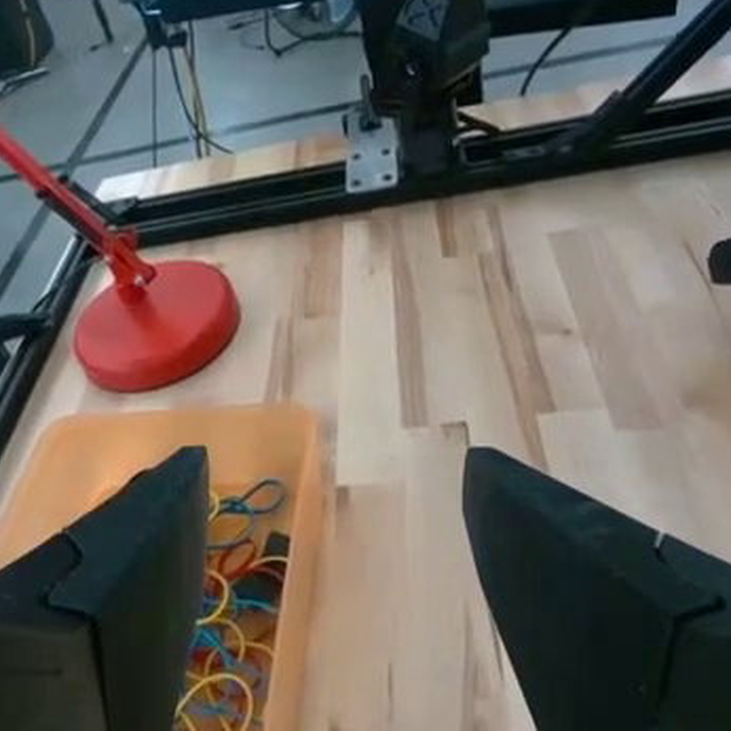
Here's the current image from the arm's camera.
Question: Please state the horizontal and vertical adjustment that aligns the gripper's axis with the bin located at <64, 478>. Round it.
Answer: Go 16 cm to the left and 18 cm down.

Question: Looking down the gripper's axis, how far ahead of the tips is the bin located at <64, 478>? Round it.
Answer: Looks like 31 cm.

